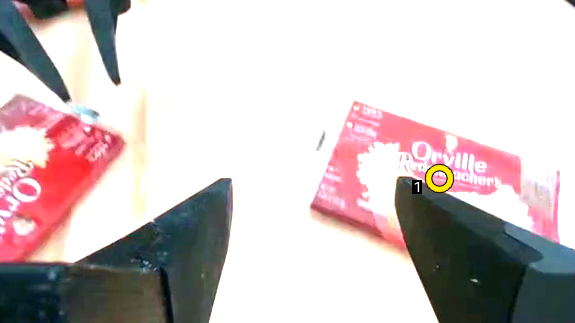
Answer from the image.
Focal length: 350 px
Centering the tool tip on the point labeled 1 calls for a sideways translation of 9.8cm right.
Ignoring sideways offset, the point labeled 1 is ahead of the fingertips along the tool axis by 11.4cm.
